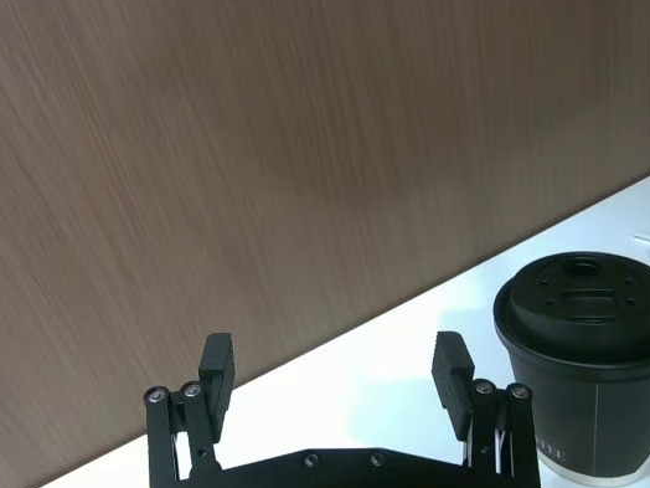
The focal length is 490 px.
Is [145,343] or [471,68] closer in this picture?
[145,343]

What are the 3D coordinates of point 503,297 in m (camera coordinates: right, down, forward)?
(0.093, 0.028, 0.257)

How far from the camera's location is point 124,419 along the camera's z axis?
1.251 feet

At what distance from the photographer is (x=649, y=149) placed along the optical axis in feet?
1.855

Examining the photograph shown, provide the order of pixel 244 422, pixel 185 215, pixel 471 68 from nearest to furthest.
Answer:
pixel 185 215
pixel 244 422
pixel 471 68

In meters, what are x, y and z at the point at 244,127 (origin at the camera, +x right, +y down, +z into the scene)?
(-0.058, -0.085, 0.355)

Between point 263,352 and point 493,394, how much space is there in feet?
0.938

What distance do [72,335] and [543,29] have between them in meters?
0.475

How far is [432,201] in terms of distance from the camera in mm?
450

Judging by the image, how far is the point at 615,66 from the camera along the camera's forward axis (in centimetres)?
50.3

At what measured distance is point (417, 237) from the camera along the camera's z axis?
454mm

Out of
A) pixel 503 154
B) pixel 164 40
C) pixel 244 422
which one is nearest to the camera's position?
pixel 164 40

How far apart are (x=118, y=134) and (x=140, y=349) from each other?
0.161 metres

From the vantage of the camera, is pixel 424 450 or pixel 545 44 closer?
pixel 424 450

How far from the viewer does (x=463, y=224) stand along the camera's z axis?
475 mm

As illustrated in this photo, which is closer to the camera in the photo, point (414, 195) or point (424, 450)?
point (424, 450)

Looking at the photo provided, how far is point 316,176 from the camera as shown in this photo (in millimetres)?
392

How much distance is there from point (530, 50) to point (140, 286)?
39.6cm

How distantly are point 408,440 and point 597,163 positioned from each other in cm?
38.4

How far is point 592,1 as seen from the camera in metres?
0.464

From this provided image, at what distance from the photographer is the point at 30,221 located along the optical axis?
0.312 m

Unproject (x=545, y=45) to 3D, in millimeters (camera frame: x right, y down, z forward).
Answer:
(204, -184, 454)

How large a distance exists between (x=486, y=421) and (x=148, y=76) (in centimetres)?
28.7
